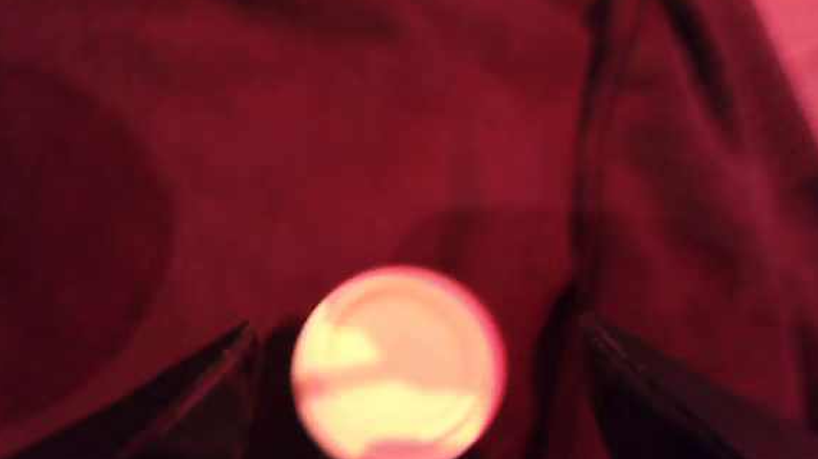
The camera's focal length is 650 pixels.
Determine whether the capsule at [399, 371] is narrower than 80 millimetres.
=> yep
